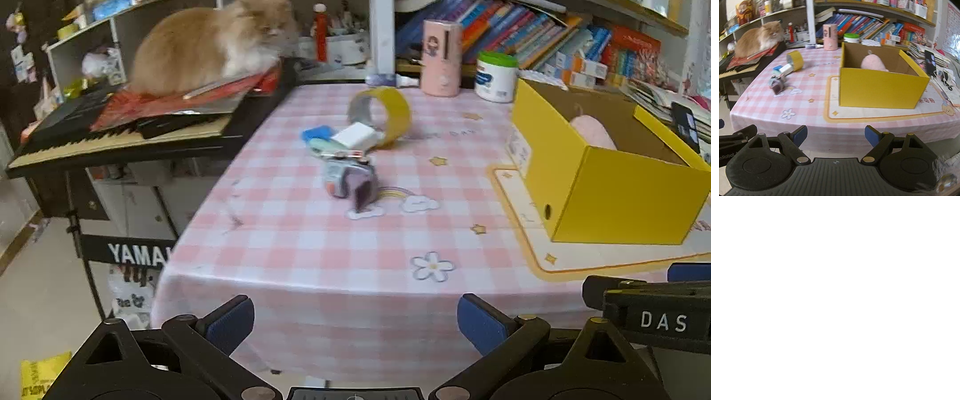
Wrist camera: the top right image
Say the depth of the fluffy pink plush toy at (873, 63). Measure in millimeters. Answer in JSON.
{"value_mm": 359}
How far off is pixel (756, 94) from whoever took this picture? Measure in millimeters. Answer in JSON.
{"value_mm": 352}
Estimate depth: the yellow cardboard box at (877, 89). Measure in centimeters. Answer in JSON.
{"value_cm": 26.0}
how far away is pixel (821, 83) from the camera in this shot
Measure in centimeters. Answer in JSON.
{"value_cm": 38.7}
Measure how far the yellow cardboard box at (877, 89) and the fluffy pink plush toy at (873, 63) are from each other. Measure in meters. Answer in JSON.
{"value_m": 0.143}
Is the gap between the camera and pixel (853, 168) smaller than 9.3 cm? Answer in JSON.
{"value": true}
